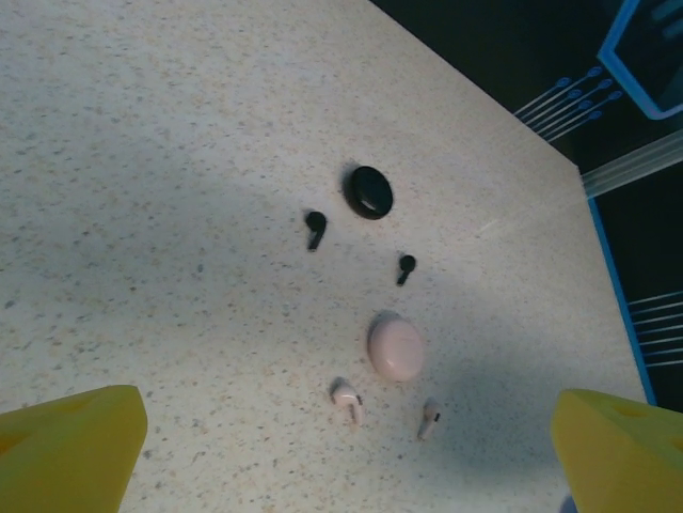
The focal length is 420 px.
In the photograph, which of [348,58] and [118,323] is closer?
[118,323]

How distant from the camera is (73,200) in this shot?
0.23m

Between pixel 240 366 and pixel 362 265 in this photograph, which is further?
pixel 362 265

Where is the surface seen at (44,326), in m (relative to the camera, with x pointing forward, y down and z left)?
(0.198, 0.034, 0.143)

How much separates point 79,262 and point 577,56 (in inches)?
26.66

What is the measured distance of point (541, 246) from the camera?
0.58 meters

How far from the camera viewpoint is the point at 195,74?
30.7cm

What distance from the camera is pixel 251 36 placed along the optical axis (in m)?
0.36

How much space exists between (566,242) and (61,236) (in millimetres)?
661

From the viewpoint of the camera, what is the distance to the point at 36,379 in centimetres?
18.9

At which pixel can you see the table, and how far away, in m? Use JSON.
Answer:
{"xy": [161, 128], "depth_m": 0.274}

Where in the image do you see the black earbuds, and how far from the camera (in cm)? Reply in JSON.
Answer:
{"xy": [315, 227], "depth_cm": 32.0}

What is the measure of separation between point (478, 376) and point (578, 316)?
28.2 centimetres

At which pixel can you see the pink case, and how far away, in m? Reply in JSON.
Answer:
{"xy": [395, 346], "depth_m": 0.312}

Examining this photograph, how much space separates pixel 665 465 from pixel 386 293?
0.961 feet

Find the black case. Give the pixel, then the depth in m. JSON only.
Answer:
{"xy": [370, 192], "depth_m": 0.357}

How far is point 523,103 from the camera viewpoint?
0.67 metres

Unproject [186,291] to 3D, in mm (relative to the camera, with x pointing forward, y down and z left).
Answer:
(247, 21, 92)

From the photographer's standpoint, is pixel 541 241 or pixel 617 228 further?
pixel 617 228

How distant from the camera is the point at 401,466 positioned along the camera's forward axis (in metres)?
0.30

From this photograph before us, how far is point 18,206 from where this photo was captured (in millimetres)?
208
